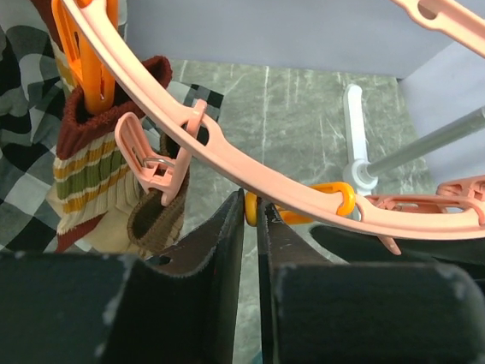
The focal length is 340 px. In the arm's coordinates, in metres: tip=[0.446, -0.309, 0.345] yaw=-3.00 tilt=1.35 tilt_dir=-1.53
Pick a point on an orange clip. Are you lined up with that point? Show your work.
Orange clip: pixel (249, 205)
Spot straight below the gripper: (250, 200)
Error right in the image ~ -0.004 m
Error up in the image ~ -0.006 m
Image right, in the arm's axes = (cos(yaw), sin(yaw)) = (cos(-3.00), sin(-3.00)) = (-0.990, -0.141)
Image up, in the arm's axes = (-sin(yaw), cos(yaw)) = (0.141, -0.990)
Move = error right * image right + error up * image up = -0.004 * (-0.990, -0.141) + (-0.006) * (0.141, -0.990) = (0.003, 0.007) m
Goal = tip + move = (0.446, -0.309) + (0.003, 0.007) = (0.449, -0.302) m
Distance to move = sqrt(0.003**2 + 0.007**2) = 0.008 m
Lined up (within 0.02 m)? 0.008 < 0.02, so yes
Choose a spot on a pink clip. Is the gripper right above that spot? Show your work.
Pink clip: pixel (157, 171)
Spot straight below the gripper: (250, 200)
Error right in the image ~ -0.040 m
Error up in the image ~ 0.009 m
Image right, in the arm's axes = (cos(yaw), sin(yaw)) = (cos(-3.00), sin(-3.00)) = (-0.990, -0.141)
Image up, in the arm's axes = (-sin(yaw), cos(yaw)) = (0.141, -0.990)
Move = error right * image right + error up * image up = -0.040 * (-0.990, -0.141) + 0.009 * (0.141, -0.990) = (0.041, -0.003) m
Goal = tip + move = (0.446, -0.309) + (0.041, -0.003) = (0.487, -0.312) m
Distance to move = sqrt(0.041**2 + (-0.003)**2) = 0.041 m
Lined up (within 0.02 m)? 0.041 >= 0.02, so no
